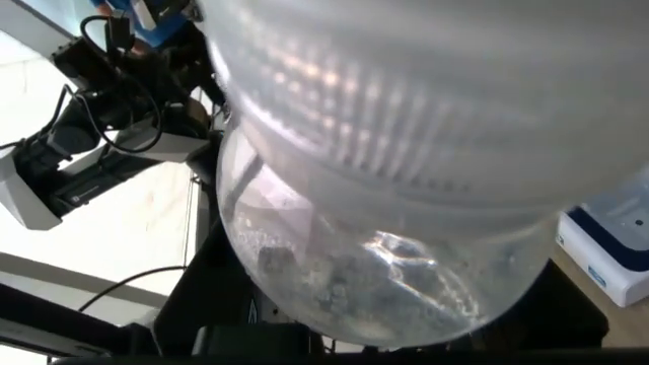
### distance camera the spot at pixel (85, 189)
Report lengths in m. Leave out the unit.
0.530

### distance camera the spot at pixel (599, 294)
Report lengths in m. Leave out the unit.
0.290

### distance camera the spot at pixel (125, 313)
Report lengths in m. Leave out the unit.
1.480

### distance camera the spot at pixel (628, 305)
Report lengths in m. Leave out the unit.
0.249

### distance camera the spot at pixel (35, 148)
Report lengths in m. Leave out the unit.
0.484

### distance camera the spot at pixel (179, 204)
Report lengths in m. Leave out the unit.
1.370

